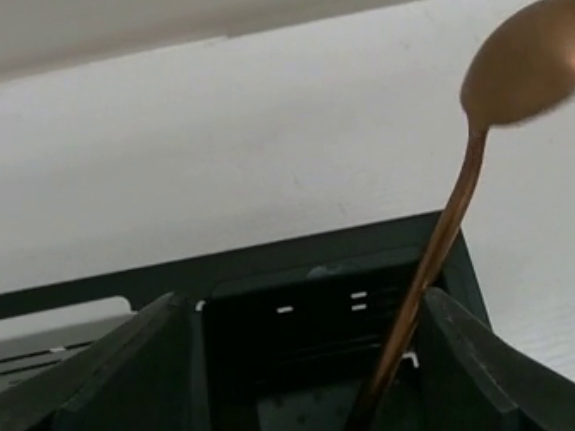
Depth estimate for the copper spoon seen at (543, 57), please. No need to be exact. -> 6 inches
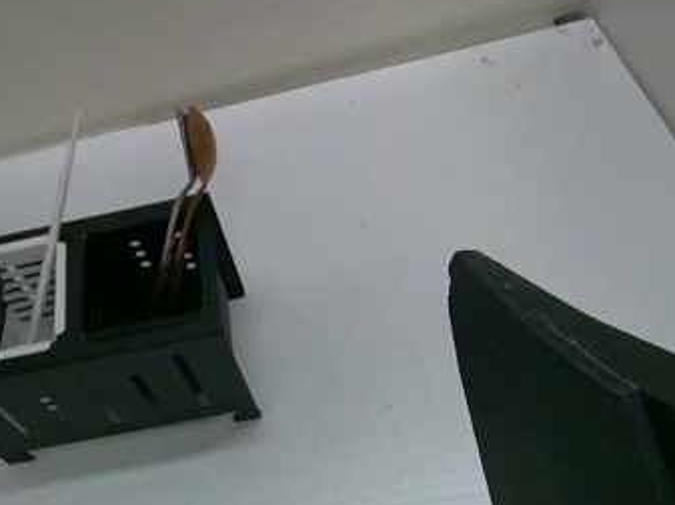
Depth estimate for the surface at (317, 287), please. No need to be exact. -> 24 inches
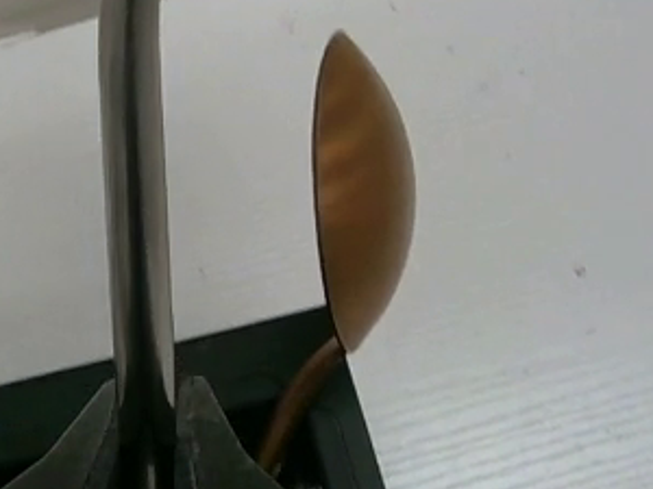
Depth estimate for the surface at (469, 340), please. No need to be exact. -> 12 inches
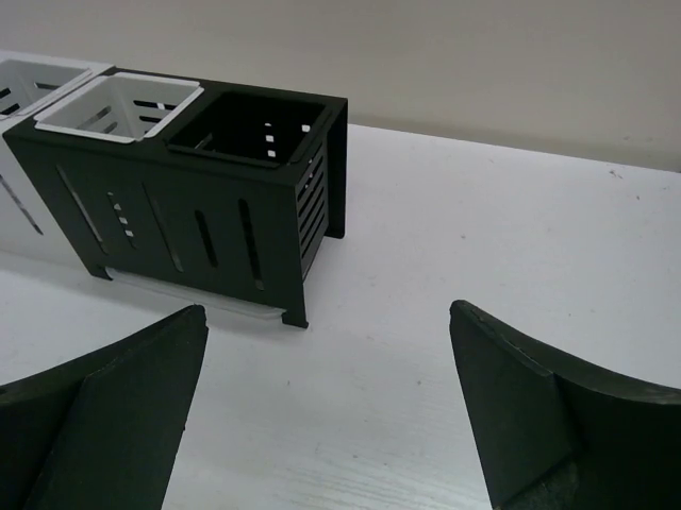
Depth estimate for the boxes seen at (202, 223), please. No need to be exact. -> 10 inches
